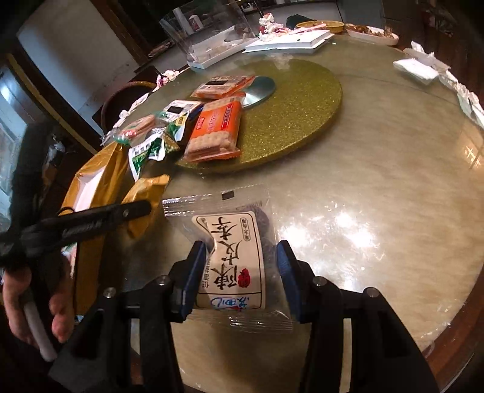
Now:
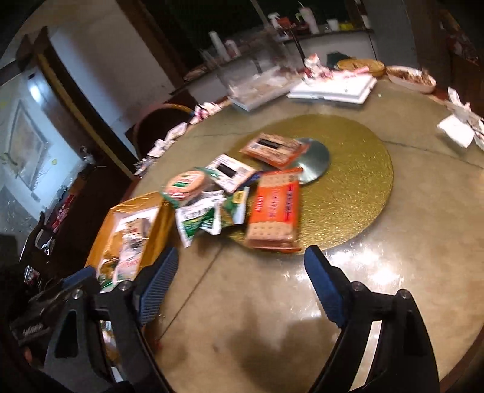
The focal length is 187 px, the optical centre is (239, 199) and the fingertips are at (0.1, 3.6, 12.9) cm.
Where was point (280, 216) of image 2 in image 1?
[218, 127]
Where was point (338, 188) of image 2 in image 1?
[282, 106]
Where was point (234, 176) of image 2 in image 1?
[181, 111]
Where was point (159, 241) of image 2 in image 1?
[113, 183]
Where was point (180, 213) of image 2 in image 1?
[131, 152]
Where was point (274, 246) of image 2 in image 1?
[212, 154]
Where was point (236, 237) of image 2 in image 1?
[181, 161]
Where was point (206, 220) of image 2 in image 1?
[151, 149]
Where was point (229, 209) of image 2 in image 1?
[171, 131]
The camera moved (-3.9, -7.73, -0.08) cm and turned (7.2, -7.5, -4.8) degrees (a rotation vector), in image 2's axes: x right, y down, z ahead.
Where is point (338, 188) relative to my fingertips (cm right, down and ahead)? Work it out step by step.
In image 1: (282, 106)
Lens distortion: too large to triangulate
Estimated depth ≈ 23.4 cm
Right of the camera ≈ 13.8 cm
Down from the camera ≈ -1.6 cm
From the fingertips = (right, down, depth) - fingertips = (13.8, -1.6, 23.4) - (0.1, 3.6, 12.9) = (13.7, -5.2, 10.5) cm
Between the fingers? no
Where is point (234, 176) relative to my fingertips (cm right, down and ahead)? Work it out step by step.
In image 1: (181, 111)
Lens distortion: too large to triangulate
Estimated depth ≈ 29.8 cm
Right of the camera = (x - centre x) × depth / focal length = (234 - 239) × 29.8 / 187 = -0.8 cm
Down from the camera = (y - centre y) × depth / focal length = (176 - 199) × 29.8 / 187 = -3.7 cm
From the fingertips = (right, down, depth) - fingertips = (-0.8, -3.7, 29.8) - (0.1, 3.6, 12.9) = (-0.9, -7.3, 16.9) cm
Between the fingers? no
